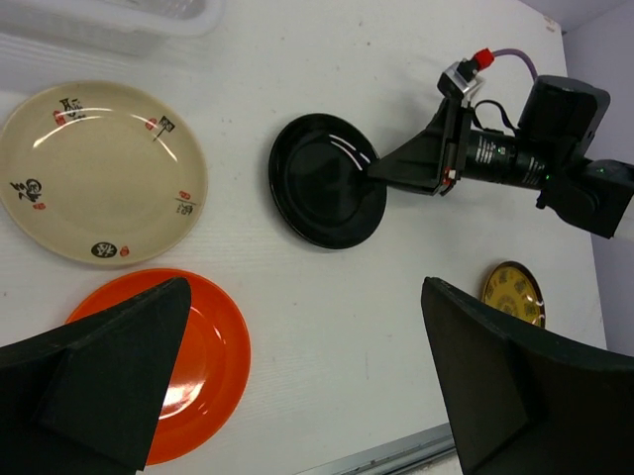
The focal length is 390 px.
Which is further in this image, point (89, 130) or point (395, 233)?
point (395, 233)

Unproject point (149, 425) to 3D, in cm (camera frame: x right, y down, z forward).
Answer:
(-5.1, 5.5, 11.5)

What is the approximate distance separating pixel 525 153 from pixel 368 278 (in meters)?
0.216

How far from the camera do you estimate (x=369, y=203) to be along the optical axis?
0.448 m

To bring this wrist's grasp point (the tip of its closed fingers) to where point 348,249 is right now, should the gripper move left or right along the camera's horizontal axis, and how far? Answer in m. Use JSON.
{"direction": "right", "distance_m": 0.038}

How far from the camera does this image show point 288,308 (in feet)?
1.279

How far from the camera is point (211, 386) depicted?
1.092 feet

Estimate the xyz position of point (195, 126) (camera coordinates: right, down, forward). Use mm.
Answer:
(-117, -110, 364)

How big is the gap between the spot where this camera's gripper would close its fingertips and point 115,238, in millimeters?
225

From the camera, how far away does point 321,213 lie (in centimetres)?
41.7

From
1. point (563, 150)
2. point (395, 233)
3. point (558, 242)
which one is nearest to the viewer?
point (563, 150)

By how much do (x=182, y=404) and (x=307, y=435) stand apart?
0.132m

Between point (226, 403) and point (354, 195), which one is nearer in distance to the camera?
point (226, 403)

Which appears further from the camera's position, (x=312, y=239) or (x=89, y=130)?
(x=312, y=239)

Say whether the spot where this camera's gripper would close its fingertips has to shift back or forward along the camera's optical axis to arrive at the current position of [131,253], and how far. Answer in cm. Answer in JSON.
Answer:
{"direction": "forward", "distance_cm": 16.1}

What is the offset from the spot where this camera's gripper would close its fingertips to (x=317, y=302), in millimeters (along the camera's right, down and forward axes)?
(4, 46, 259)

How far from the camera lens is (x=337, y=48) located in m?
0.470

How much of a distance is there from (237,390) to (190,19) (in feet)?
0.968

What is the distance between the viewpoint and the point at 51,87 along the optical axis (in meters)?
0.304

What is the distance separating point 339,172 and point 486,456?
0.369 metres

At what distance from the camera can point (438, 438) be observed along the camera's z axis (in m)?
0.473

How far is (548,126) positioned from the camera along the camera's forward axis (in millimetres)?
385

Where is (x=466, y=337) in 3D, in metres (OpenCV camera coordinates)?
(0.040, 0.026, 0.105)

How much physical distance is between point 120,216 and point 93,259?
0.041 m

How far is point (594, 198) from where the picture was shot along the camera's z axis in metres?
0.369

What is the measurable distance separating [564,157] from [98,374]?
435 millimetres

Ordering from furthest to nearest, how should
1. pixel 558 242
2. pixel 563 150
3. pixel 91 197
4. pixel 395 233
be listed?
pixel 558 242 → pixel 395 233 → pixel 563 150 → pixel 91 197
